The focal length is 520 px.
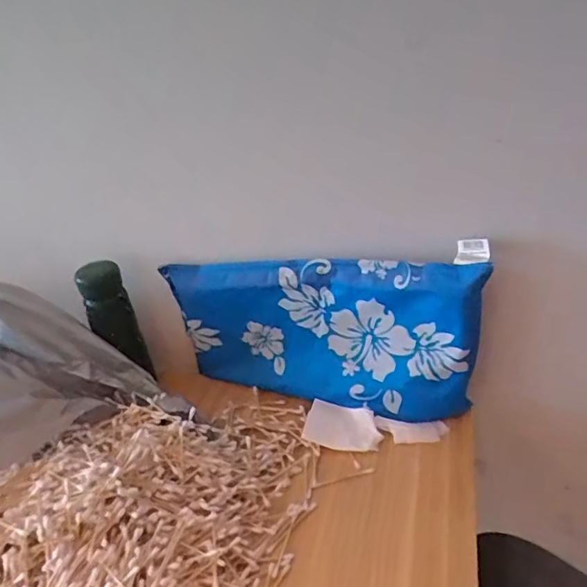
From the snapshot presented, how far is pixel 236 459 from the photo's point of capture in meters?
0.564

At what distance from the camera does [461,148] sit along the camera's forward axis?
399 millimetres

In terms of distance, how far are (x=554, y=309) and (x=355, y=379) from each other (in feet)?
0.743

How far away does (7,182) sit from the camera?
2.040 feet

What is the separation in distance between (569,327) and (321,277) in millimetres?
272

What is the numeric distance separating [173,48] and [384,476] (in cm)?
46.7

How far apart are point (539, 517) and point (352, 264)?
42.7 centimetres

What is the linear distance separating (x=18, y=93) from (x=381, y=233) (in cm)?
41.7

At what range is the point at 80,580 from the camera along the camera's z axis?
0.428 m

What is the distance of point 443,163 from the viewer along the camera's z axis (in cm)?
43.1

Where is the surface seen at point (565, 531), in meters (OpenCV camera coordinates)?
(0.348, 0.305, 0.668)

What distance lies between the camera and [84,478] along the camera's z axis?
1.592ft

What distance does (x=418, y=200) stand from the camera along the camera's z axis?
500 mm

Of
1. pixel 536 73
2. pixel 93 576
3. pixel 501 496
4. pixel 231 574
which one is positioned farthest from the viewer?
pixel 501 496

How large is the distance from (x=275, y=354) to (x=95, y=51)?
0.383 metres

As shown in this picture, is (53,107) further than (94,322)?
No

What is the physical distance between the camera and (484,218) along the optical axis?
1.570 ft

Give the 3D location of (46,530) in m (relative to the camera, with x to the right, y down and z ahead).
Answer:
(-0.211, 0.202, 0.447)

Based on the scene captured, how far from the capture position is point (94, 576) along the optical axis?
42.2cm

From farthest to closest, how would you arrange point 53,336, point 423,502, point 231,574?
point 53,336 > point 423,502 > point 231,574

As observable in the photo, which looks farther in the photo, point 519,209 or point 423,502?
point 423,502

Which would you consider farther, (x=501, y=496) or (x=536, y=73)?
(x=501, y=496)

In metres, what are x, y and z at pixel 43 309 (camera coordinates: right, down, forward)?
(-0.302, 0.020, 0.631)
